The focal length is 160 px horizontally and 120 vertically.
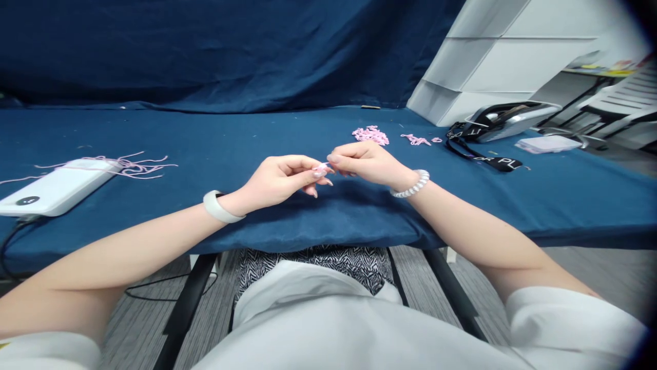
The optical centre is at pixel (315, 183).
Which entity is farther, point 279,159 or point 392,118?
point 392,118

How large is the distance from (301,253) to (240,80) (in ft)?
2.427

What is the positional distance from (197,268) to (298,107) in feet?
2.360

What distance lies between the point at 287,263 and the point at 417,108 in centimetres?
82.5

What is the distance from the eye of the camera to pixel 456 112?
49.4 centimetres

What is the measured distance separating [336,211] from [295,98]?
56.3cm

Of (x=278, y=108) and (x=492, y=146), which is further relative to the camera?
(x=278, y=108)

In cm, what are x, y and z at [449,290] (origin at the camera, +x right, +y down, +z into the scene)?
(25.2, 26.6, 30.4)

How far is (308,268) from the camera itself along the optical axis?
338 mm

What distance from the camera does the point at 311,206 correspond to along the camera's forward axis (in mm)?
270

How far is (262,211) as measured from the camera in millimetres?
260

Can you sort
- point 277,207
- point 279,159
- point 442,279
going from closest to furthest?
1. point 279,159
2. point 277,207
3. point 442,279

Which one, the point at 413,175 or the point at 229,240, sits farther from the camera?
the point at 229,240

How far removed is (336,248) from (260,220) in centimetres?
27.3

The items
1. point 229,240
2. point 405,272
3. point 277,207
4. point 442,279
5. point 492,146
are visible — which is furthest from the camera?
point 405,272

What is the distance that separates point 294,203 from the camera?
0.274m

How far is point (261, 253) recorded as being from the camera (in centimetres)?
41.0

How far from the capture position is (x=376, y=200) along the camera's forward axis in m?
0.285

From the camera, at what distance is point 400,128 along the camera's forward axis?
527 millimetres

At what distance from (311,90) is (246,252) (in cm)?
69.4

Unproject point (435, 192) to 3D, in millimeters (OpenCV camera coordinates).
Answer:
(157, 13, 211)

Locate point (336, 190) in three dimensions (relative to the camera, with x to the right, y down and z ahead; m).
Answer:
(0.039, 0.015, 0.300)

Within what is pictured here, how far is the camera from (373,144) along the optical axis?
0.642 ft
